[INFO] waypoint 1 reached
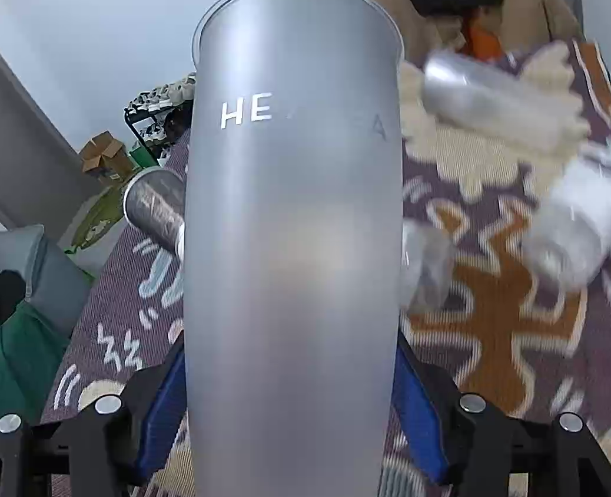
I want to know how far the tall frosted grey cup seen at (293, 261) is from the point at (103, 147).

290.1 cm

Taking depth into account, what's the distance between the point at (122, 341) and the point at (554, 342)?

41.0 cm

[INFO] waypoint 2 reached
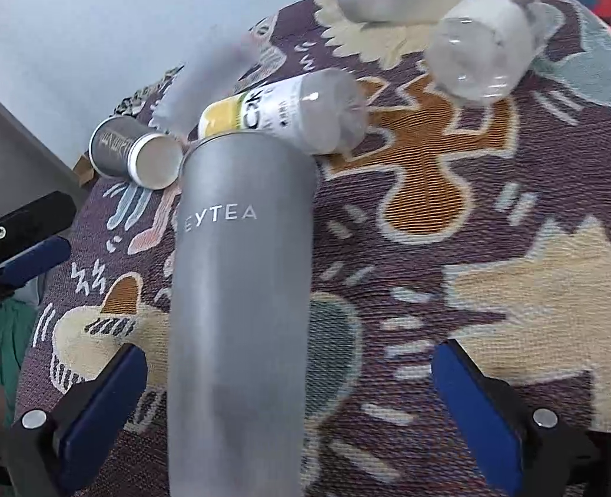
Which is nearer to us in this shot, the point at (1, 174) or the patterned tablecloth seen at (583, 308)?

the patterned tablecloth seen at (583, 308)

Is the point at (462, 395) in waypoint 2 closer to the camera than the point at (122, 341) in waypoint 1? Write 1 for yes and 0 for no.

1

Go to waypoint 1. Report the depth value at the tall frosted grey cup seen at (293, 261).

9.2 cm

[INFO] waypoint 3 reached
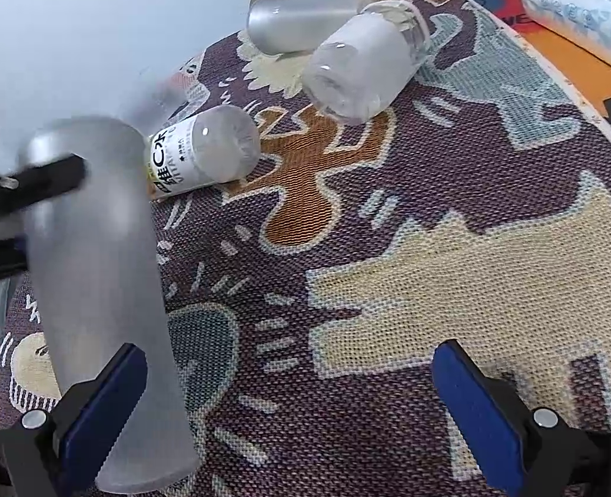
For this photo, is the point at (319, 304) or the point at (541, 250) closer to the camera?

the point at (541, 250)

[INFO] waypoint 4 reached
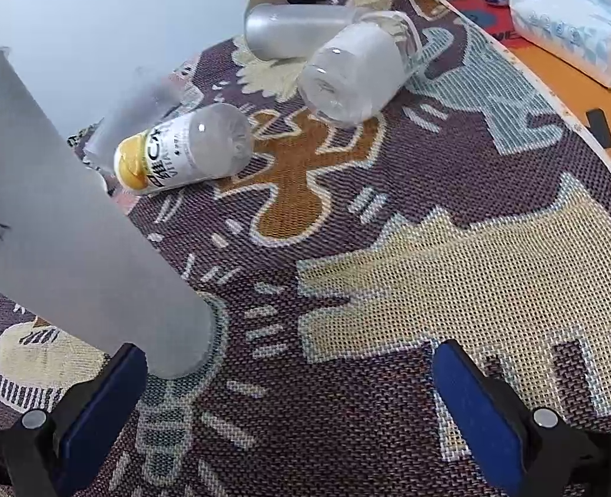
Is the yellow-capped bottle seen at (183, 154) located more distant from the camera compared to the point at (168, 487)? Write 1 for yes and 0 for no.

1

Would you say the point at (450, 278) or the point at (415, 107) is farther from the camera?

the point at (415, 107)

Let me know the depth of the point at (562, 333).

12.6 cm

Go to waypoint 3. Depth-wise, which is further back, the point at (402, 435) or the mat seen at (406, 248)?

the mat seen at (406, 248)

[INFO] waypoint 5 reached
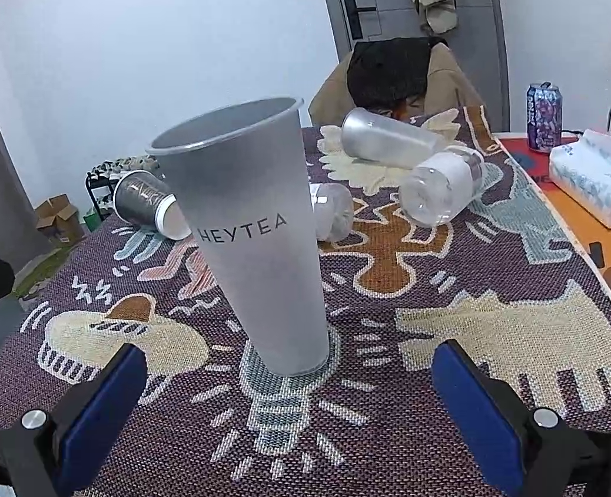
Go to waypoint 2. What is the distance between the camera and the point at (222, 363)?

13.0 cm

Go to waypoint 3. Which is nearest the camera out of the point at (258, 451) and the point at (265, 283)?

the point at (258, 451)

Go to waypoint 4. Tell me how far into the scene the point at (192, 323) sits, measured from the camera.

18.8 cm

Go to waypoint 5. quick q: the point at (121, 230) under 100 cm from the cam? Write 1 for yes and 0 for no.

1

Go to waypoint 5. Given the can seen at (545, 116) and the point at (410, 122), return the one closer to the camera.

the can seen at (545, 116)

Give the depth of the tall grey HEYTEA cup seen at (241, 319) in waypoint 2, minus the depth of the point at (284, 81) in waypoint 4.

-25.8 cm

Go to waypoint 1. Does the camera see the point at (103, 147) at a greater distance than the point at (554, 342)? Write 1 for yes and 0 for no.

1

